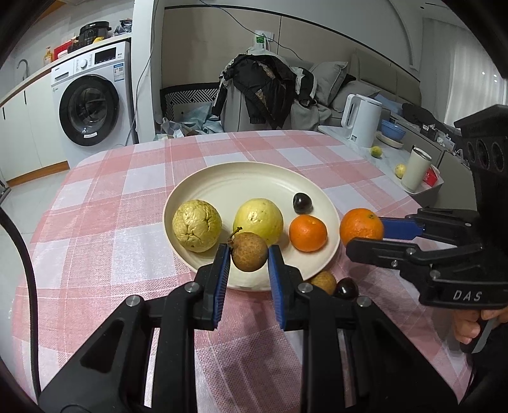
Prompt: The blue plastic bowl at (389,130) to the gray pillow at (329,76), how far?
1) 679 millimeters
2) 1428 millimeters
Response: 1

